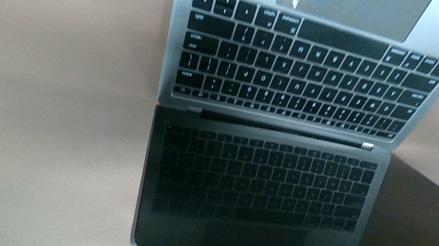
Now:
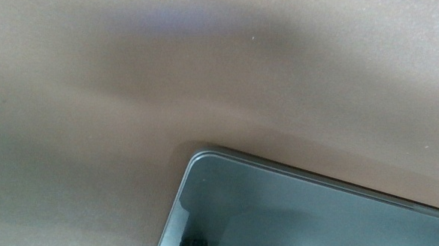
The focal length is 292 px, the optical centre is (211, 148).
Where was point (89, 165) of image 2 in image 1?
out of view
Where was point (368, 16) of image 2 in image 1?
out of view
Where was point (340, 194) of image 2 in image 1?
out of view
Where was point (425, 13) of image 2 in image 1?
out of view
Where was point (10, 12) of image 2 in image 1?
out of view
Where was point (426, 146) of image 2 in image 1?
out of view
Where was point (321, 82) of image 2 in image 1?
out of view
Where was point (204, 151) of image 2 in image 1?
out of view
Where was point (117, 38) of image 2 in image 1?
out of view
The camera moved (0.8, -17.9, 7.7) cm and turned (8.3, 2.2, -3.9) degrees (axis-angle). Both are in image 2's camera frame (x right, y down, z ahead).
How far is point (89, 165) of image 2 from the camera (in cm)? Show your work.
Same point in image 1: out of view, so can't triangulate
Depth ~ 14.1 cm
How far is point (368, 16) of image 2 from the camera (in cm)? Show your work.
Same point in image 1: out of view, so can't triangulate
Depth ~ 11.4 cm
